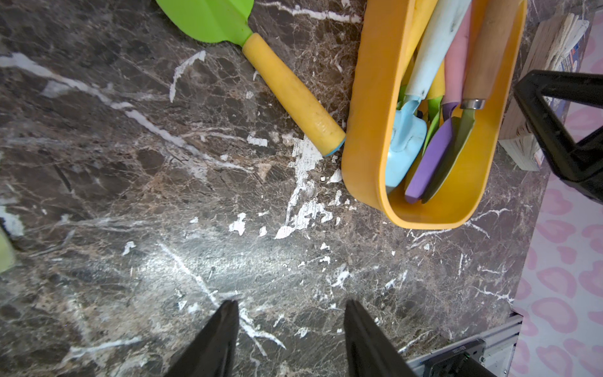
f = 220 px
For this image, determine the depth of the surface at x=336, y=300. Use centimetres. 26.1 cm
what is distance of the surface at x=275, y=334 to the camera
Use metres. 0.226 m
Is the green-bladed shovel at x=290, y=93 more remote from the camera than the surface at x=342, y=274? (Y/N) N
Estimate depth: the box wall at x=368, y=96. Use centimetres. 18.9 cm
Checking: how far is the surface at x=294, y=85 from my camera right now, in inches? 6.5 in
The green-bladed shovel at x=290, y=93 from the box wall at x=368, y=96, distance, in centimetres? 7.0 cm
